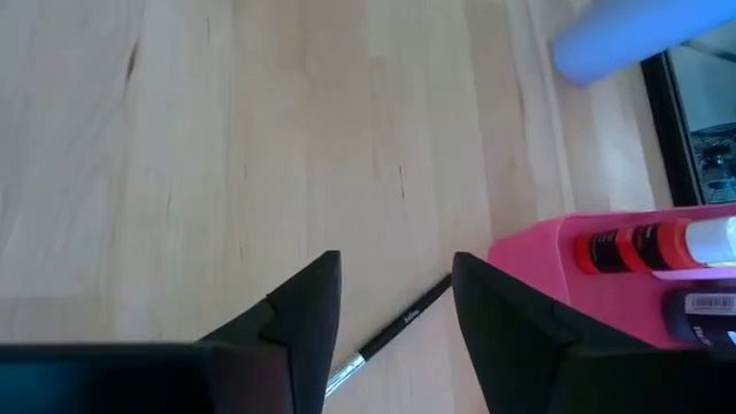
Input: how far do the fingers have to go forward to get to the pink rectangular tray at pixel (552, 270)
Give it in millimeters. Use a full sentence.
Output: The pink rectangular tray at pixel (552, 270) lies ahead of the gripper tips, along the gripper axis, by 87 mm.
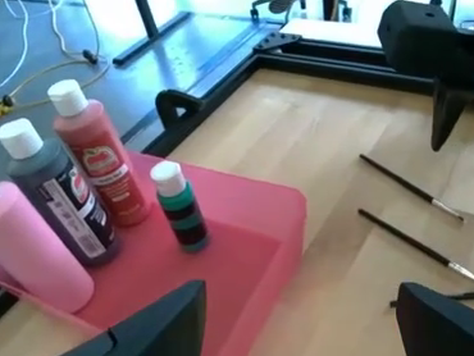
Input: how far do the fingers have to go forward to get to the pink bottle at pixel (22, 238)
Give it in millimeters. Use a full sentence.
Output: The pink bottle at pixel (22, 238) lies ahead of the gripper tips, along the gripper axis, by 210 mm.
